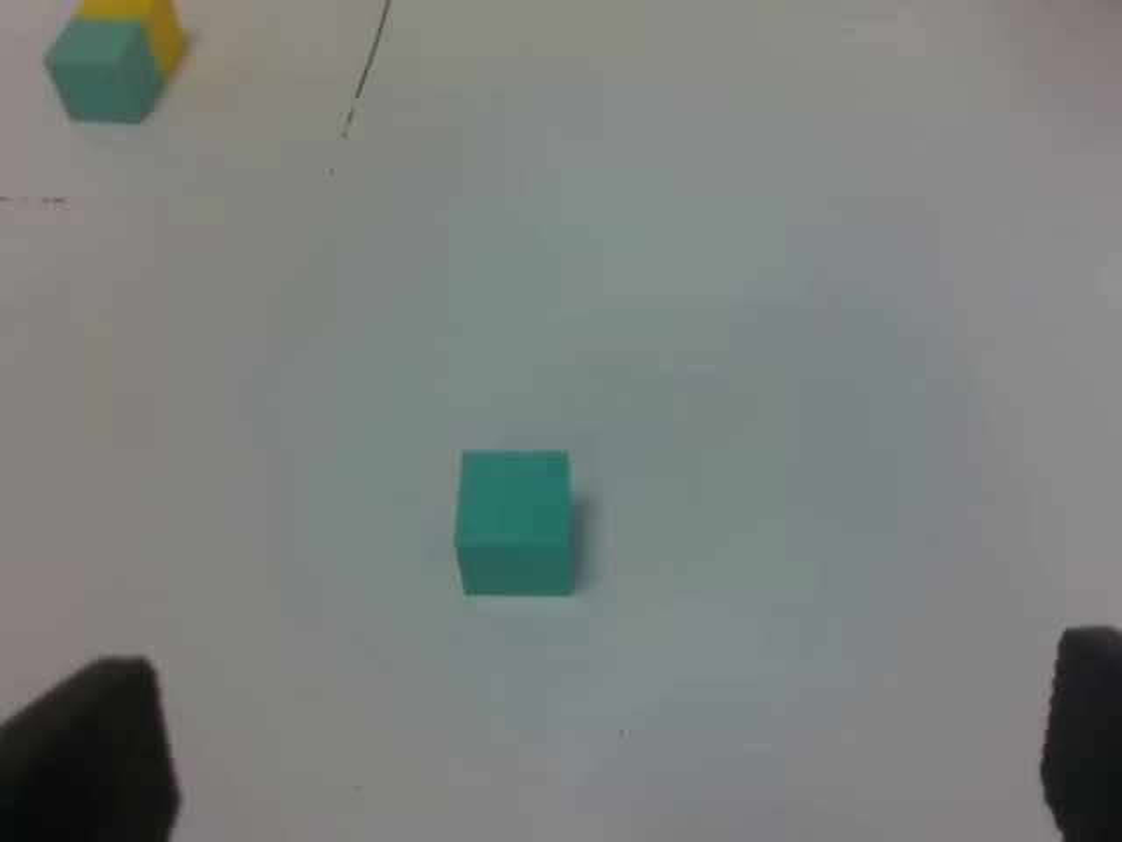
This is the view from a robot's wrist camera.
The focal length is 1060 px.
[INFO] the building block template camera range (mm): 540
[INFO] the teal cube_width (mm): 40
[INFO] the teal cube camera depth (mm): 378
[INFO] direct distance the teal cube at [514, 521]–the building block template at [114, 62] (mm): 340
